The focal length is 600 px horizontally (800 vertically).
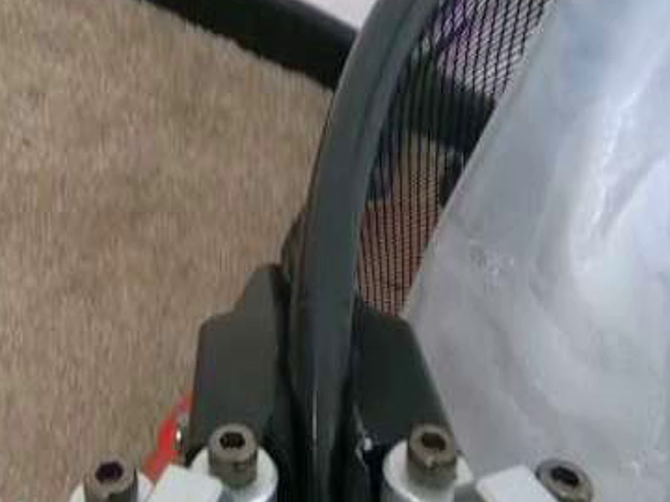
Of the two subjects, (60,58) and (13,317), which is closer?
(13,317)

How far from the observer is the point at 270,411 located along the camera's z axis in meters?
0.10

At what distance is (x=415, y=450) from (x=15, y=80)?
1.254 ft

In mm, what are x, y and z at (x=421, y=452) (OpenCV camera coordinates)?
(12, 22, 88)

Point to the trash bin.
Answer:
[350,225]

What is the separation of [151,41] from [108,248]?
0.422 ft

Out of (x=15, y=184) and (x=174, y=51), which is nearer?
(x=15, y=184)

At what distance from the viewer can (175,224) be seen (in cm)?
40.9

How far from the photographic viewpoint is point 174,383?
14.85 inches

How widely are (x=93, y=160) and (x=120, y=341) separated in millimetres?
95

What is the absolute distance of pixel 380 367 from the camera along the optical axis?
0.352 ft

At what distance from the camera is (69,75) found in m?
0.40

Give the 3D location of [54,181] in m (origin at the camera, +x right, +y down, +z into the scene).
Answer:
(-0.181, -0.034, 0.375)

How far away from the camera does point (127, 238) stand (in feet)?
1.27

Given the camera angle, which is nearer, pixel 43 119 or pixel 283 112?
pixel 43 119

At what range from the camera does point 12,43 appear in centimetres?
38.7

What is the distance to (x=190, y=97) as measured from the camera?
0.44 meters
